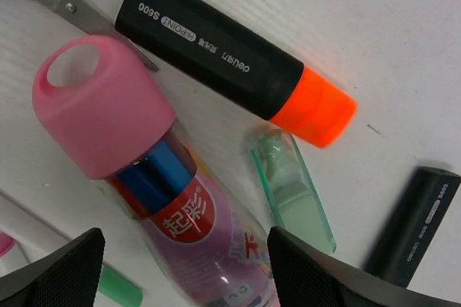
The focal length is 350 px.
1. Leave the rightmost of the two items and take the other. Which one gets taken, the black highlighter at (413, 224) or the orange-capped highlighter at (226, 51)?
the orange-capped highlighter
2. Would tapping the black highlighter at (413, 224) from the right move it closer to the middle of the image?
yes
